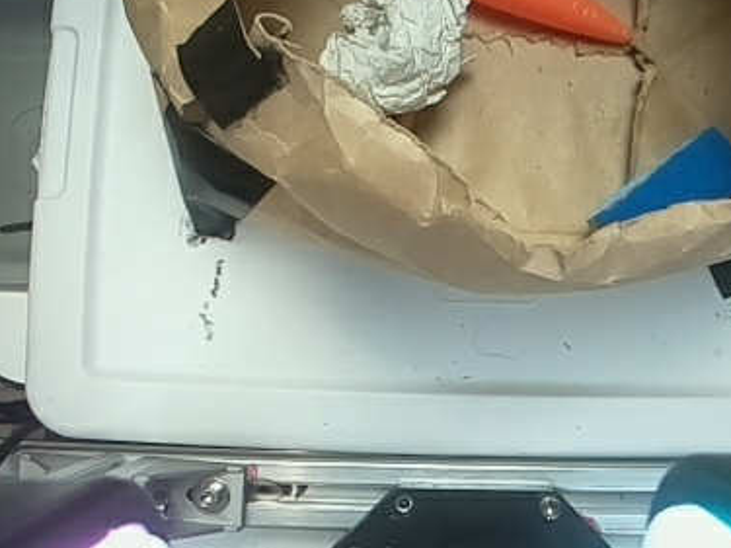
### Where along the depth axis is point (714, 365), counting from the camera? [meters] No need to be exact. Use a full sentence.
Point (714, 365) appears at a camera distance of 0.27 m.

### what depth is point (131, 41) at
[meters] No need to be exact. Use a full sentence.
Point (131, 41) sits 0.29 m from the camera.

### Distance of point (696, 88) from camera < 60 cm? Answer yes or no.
yes

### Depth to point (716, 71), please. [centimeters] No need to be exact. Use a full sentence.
From the lens, point (716, 71) is about 28 cm away.

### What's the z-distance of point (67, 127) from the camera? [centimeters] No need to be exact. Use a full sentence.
Measured from the camera, point (67, 127) is 29 cm away.

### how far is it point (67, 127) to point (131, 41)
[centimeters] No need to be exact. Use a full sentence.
The straight-line distance between point (67, 127) and point (131, 41) is 5 cm.

